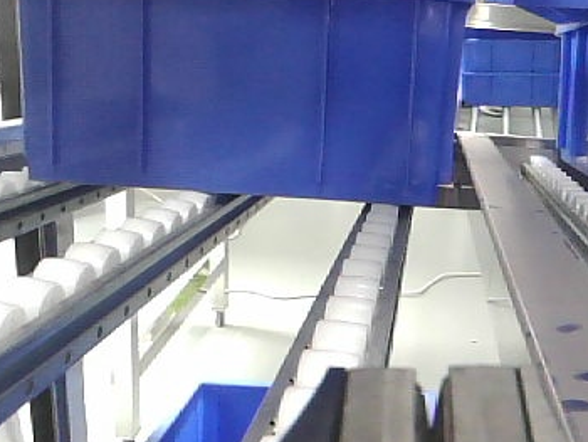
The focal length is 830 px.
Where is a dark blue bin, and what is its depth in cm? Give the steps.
Pixel: (194, 76)
Endpoints: (23, 62), (455, 93)
Apparent size = sqrt((455 - 23)^2 + (93 - 62)^2) = 433 px
Physical size ≈ 32.3 cm
Distance = focal length * physical size / apparent size = 830 * 32.3 / 433 = 61.9 cm
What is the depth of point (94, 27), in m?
0.618
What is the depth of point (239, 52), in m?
0.617
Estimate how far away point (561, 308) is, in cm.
38.3
